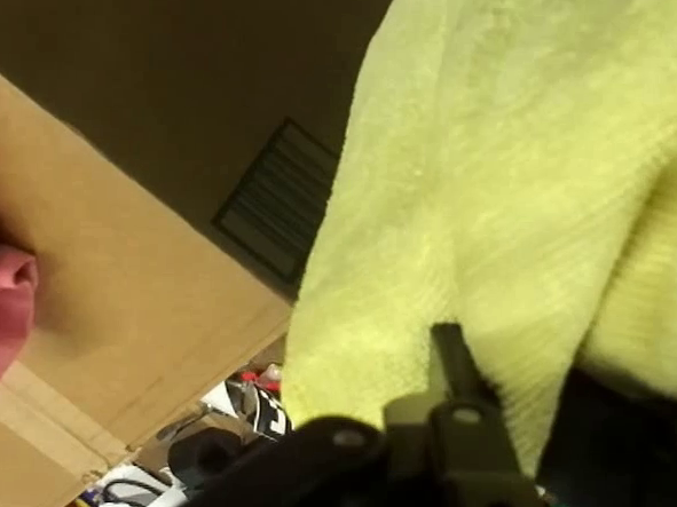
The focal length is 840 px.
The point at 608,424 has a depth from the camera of 13 centimetres.
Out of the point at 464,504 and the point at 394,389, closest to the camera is the point at 464,504.
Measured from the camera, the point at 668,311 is 13 centimetres away.
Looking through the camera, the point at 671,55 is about 12 centimetres away.
